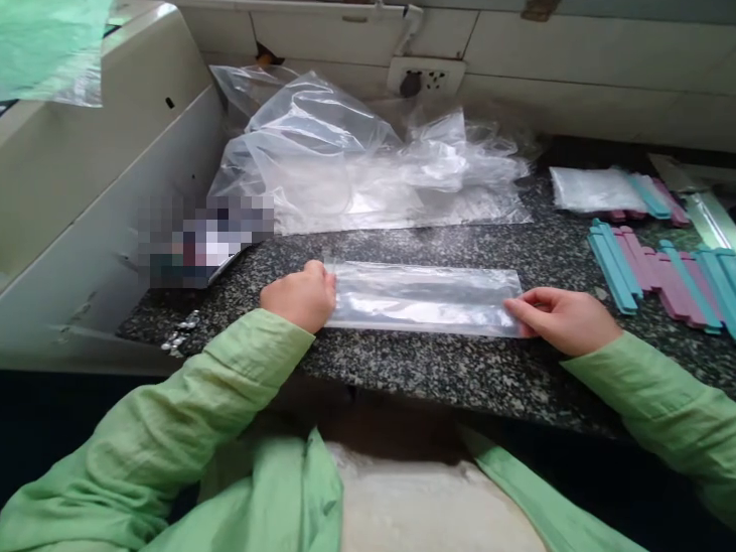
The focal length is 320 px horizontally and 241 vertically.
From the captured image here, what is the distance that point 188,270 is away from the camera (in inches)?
17.46

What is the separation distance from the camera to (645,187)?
1.569ft

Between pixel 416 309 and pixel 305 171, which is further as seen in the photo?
pixel 305 171

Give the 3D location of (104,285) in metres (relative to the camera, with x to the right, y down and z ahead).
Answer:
(-0.318, 0.016, 0.358)

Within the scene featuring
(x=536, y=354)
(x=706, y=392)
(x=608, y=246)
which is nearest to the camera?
(x=706, y=392)

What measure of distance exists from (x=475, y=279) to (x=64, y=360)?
1.556ft

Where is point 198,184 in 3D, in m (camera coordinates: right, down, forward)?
(-0.273, -0.197, 0.473)

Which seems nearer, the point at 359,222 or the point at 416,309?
the point at 416,309

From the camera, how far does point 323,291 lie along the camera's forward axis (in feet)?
1.007

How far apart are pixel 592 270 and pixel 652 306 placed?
0.245 feet

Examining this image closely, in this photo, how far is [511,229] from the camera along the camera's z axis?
44.6 cm

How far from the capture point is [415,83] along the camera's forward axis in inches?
19.45

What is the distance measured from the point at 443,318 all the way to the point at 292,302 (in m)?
0.163

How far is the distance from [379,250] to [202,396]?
0.270 meters

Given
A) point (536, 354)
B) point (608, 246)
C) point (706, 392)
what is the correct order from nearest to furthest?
point (706, 392) < point (536, 354) < point (608, 246)

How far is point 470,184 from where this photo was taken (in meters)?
0.480

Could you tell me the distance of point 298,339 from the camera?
10.99 inches

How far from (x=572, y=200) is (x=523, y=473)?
1.356ft

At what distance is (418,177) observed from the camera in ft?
1.374

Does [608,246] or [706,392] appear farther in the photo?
[608,246]

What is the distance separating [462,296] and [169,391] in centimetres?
30.2

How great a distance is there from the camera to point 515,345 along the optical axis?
35.7cm

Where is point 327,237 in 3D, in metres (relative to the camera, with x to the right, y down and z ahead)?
(-0.054, -0.068, 0.412)
